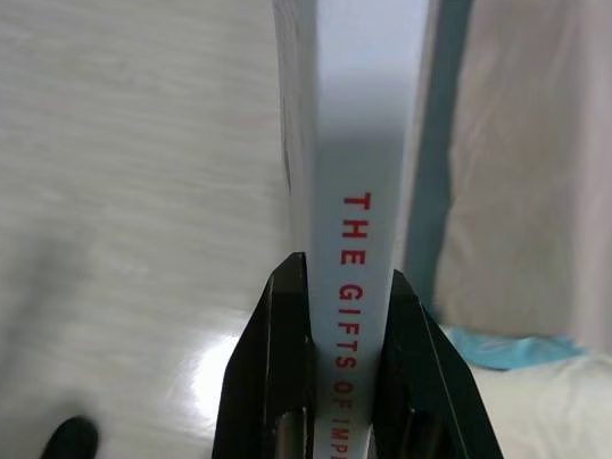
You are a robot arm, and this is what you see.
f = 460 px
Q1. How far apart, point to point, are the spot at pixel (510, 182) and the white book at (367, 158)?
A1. The straight-line distance between the spot at pixel (510, 182) and the white book at (367, 158) is 43.7 centimeters.

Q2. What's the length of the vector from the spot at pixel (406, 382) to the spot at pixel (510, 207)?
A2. The distance from the spot at pixel (406, 382) to the spot at pixel (510, 207) is 41.8 centimeters.

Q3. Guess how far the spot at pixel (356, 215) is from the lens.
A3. The picture puts the spot at pixel (356, 215) at a depth of 6.1 centimeters.

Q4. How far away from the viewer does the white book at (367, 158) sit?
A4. The camera is separated from the white book at (367, 158) by 5.8 centimeters.

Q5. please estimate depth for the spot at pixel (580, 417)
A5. Looking through the camera, the spot at pixel (580, 417) is about 28.8 centimeters away.

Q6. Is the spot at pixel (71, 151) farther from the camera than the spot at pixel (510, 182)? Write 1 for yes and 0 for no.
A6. 1

